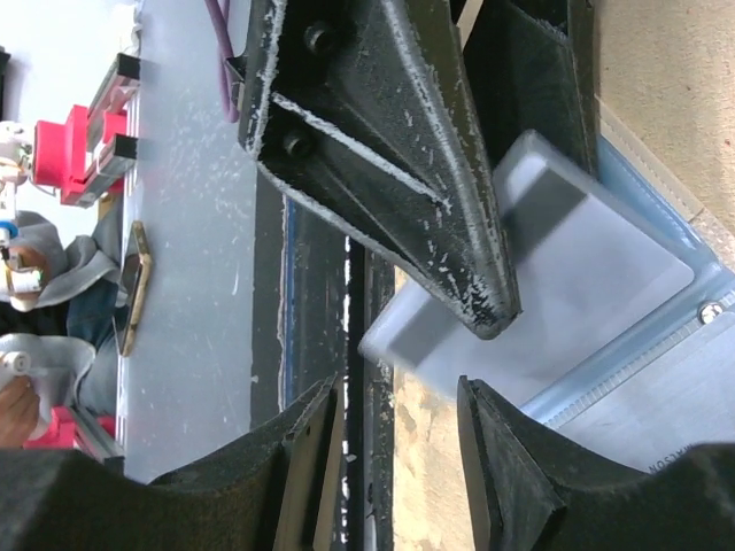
Prompt: Of the two, the spot at (278, 76) and the spot at (419, 341), which is closest to the camera?
Response: spot at (278, 76)

Prompt: what's the real distance the spot at (436, 84) to the spot at (611, 340)
Give it in centimeters. Digits only.
Response: 8.8

Prompt: Less than 10 centimeters from the camera: is that where the spot at (633, 43) is?
Response: nope

Prompt: Check if the spot at (611, 340) is closer to camera than the spot at (436, 84).
Response: nope

Prompt: Quick check: how far is the spot at (419, 341) from the spot at (664, 295) (centimeters)? Digits only.
Response: 6.9

Prompt: Looking at this photo, what's the depth of the spot at (339, 71) (centimeters)? Digits only.
Response: 12.2

Prompt: So how far away from us is the spot at (664, 295) in this picture (centimeters)? Digits only.
Response: 12.5

